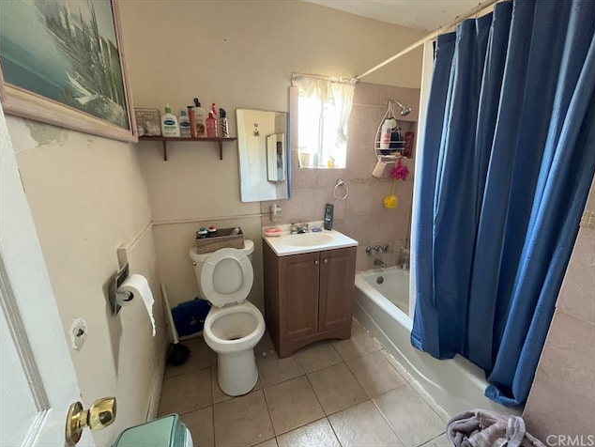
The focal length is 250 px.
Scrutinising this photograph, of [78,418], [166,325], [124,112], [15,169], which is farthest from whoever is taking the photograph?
[166,325]

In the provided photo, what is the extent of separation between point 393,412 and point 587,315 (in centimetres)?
107

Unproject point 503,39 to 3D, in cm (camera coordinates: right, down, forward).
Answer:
(83, -74, 100)

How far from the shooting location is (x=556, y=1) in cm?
85

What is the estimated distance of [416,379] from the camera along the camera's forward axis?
159 centimetres

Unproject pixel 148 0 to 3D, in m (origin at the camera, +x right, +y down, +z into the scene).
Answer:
(-0.86, -1.29, 1.44)

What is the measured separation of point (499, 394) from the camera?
1.11 metres

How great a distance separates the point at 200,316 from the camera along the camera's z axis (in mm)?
1956

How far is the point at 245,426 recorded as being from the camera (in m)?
1.34

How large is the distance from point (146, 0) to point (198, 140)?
799 millimetres

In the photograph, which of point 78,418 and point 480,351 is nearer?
point 78,418

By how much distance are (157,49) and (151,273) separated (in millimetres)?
1378

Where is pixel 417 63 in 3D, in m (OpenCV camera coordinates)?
(1.01, -1.35, 2.10)

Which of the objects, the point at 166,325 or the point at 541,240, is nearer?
the point at 541,240

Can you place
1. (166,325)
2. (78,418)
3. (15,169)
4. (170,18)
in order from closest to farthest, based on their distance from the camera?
(15,169) → (78,418) → (170,18) → (166,325)

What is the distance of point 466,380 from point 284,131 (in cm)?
188

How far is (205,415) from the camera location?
1.41 metres

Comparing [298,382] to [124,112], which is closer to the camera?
[124,112]

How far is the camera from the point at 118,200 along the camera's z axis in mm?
1112

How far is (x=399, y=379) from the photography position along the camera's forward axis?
1.61 m

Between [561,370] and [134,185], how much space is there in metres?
2.00

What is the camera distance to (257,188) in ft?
6.23

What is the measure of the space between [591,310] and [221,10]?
2.27 meters
